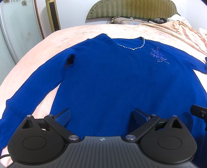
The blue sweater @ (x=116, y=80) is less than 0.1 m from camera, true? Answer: no
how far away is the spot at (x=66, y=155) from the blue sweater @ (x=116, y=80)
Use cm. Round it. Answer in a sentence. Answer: Between the blue sweater @ (x=116, y=80) and the spot at (x=66, y=155), the distance is 18 cm.
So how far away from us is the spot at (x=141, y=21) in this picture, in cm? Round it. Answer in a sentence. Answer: The spot at (x=141, y=21) sits 99 cm from the camera.
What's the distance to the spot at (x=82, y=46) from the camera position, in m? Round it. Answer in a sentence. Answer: The distance between the lens and the spot at (x=82, y=46) is 0.32 m.
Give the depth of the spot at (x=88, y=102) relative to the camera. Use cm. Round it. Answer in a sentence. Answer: From the viewpoint of this photo, the spot at (x=88, y=102) is 17 cm away.
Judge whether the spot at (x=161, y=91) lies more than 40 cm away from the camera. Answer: no
